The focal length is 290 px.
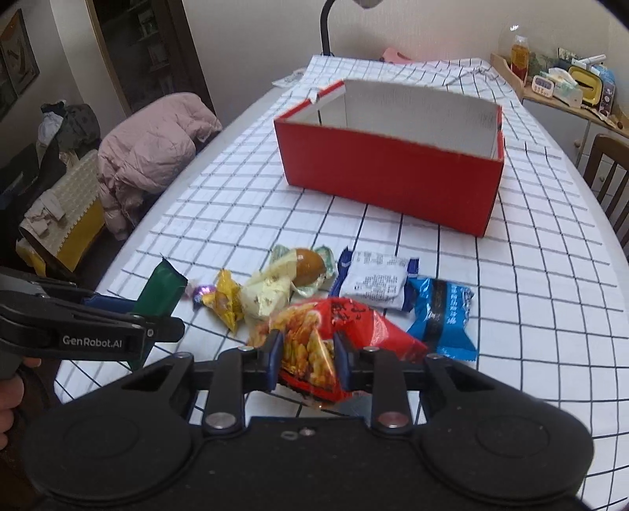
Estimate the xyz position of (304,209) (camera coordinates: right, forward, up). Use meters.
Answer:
(-0.007, 0.388, 0.079)

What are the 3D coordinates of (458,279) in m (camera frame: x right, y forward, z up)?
(0.158, 0.282, -0.012)

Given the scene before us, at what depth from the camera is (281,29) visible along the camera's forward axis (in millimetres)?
899

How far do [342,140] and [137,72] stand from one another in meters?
3.637

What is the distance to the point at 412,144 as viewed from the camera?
26.6cm

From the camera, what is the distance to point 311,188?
41.0cm

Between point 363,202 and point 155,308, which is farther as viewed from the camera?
point 363,202

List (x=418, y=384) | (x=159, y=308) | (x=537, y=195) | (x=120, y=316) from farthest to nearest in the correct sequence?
1. (x=537, y=195)
2. (x=159, y=308)
3. (x=120, y=316)
4. (x=418, y=384)

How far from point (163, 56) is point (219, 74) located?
2.122 metres

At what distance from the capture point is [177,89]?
2420mm

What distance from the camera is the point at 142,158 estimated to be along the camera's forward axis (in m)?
0.893

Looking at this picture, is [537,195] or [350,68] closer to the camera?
[537,195]

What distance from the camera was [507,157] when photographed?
1.367 feet

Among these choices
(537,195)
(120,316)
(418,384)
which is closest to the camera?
(418,384)

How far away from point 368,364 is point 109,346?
0.125 m

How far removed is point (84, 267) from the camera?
4.778ft

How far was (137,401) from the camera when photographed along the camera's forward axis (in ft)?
0.189

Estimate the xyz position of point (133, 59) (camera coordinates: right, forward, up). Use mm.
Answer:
(-2024, 2252, 2397)

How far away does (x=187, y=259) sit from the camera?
36.0cm

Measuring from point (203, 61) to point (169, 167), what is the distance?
633 mm

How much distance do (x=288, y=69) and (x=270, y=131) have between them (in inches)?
28.58

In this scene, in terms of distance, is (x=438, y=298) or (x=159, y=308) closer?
(x=159, y=308)

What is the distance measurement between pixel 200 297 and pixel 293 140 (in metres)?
0.225
